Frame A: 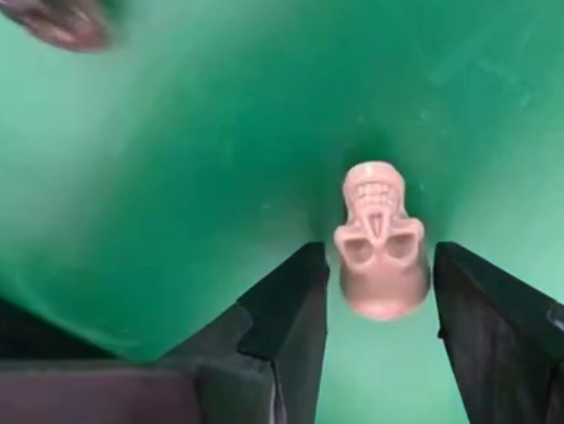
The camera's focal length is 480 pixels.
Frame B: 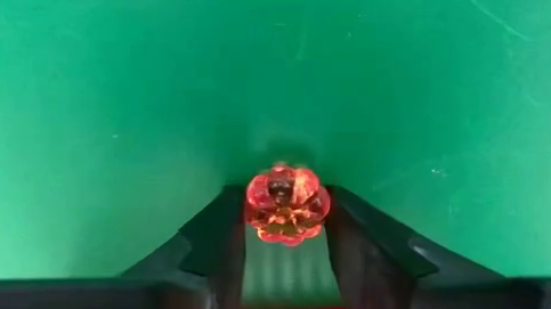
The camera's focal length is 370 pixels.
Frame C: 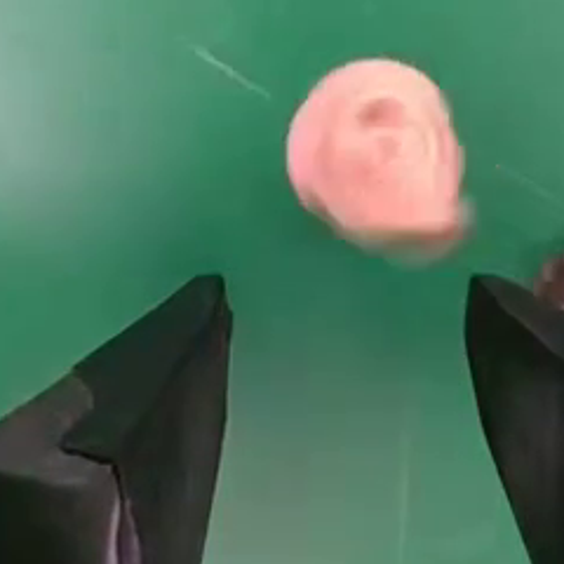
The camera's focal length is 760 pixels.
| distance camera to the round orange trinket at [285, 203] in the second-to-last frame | 97 millimetres |
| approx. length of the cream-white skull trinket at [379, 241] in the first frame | 35 millimetres |
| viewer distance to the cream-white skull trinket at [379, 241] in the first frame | 99 millimetres |
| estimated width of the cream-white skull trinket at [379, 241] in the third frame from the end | 19 millimetres |
